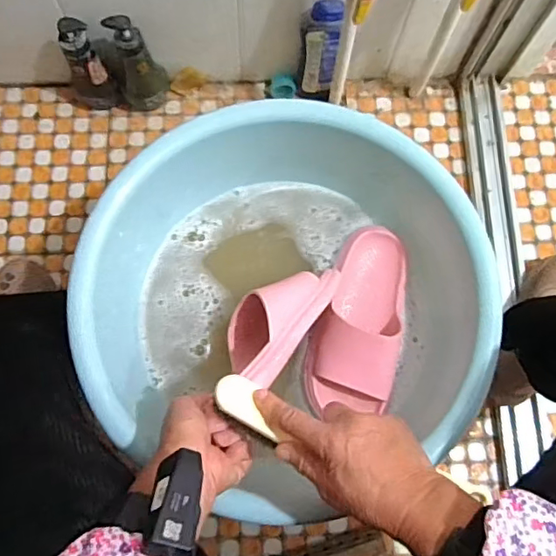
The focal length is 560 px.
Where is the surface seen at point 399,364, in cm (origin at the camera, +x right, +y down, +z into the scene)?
(14.7, 10.6, 67.9)

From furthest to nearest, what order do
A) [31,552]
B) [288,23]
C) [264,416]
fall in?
[288,23] → [264,416] → [31,552]

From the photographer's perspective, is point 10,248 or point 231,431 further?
point 10,248

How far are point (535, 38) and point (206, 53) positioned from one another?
52.1 centimetres

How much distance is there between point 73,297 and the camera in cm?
57.3

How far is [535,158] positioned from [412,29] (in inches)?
11.88

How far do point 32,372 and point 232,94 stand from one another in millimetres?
667

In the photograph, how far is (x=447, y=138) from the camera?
0.947 m

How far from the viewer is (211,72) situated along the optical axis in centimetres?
95.5

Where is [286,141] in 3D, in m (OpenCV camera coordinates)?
(0.010, -0.172, 0.700)

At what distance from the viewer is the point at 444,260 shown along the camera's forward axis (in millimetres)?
676

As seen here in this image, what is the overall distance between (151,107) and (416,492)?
75.2cm

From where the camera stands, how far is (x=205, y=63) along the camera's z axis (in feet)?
3.061

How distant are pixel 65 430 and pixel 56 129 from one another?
677mm

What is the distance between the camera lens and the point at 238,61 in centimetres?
92.9

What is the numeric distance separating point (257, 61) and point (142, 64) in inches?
7.70

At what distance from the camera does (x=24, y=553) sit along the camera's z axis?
1.244ft

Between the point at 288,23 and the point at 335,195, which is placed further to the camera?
the point at 288,23

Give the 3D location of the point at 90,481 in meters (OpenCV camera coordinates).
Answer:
(-0.139, 0.151, 0.414)

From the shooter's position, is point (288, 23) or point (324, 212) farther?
point (288, 23)

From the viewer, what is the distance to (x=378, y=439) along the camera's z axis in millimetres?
433

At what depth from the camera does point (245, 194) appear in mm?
732

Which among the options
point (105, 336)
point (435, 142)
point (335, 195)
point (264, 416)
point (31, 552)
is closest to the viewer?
point (31, 552)
